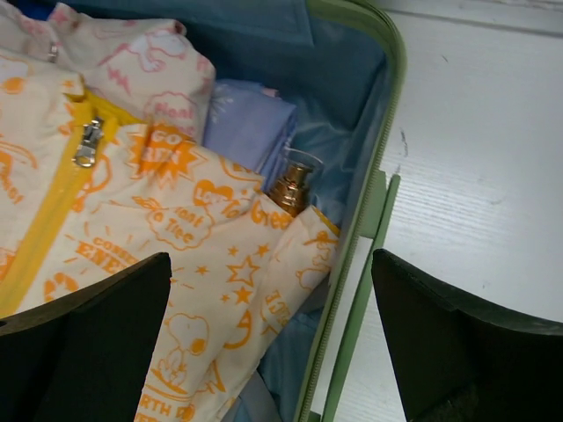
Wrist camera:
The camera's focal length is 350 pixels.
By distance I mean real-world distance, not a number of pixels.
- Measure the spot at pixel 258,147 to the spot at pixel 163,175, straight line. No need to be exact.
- approx 8 cm
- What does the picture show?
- An open blue-lined case with green edges on a white surface holds patterned fabric, a lilac cloth and a small glass bottle, with two dark gripper fingers in front.
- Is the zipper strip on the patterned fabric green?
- No, the zipper strip on the patterned fabric is yellow.
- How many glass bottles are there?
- There is one small glass bottle.
